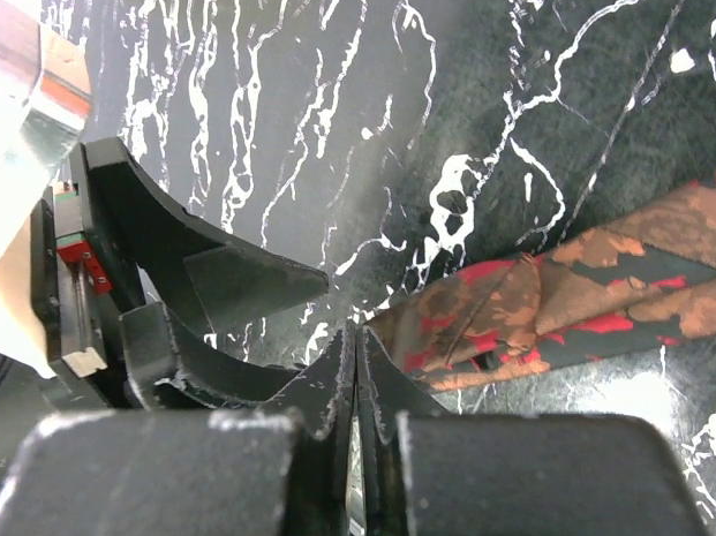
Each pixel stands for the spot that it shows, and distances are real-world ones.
1. Between pixel (78, 45) and pixel (400, 128), what's the distance?
I'd say 39.2 cm.
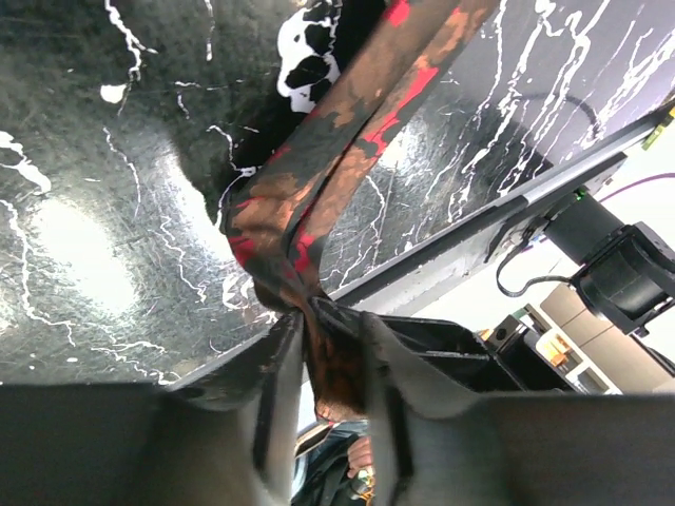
2. Between pixel (97, 227) and pixel (215, 63), what's the distance?
I'd say 6.9 cm.
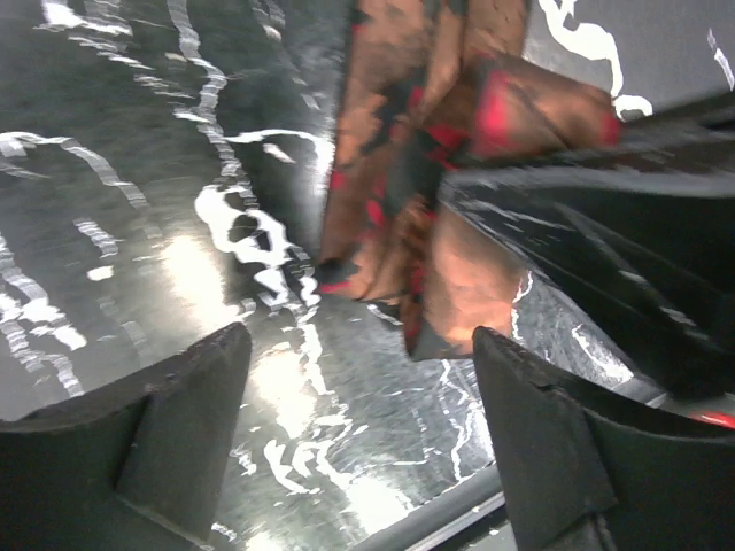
3. Between pixel (430, 90) and pixel (480, 363), what's the distance?
I'd say 11.8 cm.
